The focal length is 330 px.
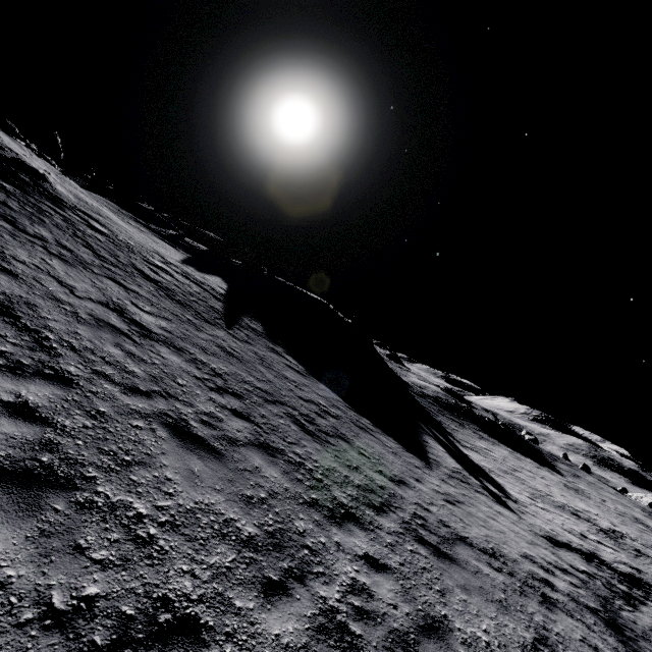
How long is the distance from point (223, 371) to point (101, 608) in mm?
7020

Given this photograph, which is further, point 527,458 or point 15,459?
point 527,458

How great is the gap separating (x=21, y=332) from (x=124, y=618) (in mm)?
5177

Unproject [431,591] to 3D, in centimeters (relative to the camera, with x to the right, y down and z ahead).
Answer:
(188, 473, 581)

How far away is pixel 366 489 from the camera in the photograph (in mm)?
8180

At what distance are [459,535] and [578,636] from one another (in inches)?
109

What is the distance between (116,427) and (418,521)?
7.19 metres

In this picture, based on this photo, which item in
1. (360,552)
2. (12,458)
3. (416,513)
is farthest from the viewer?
(416,513)

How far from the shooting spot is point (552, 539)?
13.2m

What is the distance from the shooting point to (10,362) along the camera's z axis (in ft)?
16.2

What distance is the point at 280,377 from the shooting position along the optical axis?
12664mm

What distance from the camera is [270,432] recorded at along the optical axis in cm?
794

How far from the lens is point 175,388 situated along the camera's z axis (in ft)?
23.5

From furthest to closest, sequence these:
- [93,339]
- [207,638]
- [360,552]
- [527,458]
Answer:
[527,458], [93,339], [360,552], [207,638]

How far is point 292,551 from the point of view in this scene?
191 inches

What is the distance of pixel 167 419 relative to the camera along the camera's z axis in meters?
5.98

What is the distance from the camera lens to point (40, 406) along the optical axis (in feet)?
14.8

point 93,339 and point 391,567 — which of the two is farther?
point 93,339

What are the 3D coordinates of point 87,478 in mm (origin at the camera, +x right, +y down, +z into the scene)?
(-2903, 1851, 3961)

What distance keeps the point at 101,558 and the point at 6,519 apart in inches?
37.1

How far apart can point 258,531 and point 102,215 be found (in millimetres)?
24422

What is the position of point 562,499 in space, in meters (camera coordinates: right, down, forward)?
(17.44, 12.79, 24.00)

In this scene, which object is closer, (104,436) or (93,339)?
(104,436)
